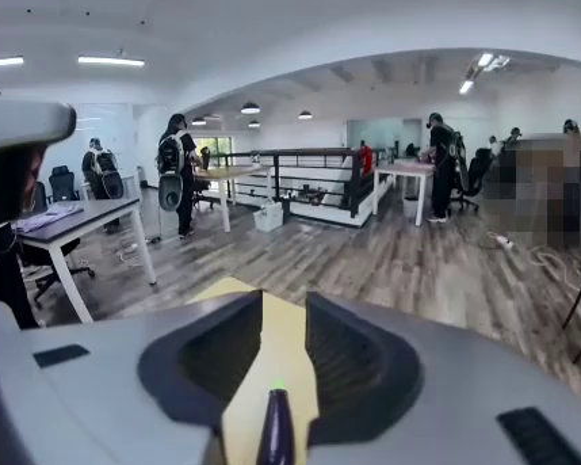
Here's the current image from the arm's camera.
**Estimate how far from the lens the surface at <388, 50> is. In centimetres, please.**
170.2 centimetres

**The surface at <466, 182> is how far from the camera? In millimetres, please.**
2383 millimetres

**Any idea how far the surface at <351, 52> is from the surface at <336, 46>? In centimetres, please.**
24.1 centimetres

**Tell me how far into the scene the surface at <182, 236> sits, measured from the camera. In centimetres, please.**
274.1 centimetres

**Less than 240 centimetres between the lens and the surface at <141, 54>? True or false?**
False

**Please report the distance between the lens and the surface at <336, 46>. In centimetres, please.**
198.0 centimetres

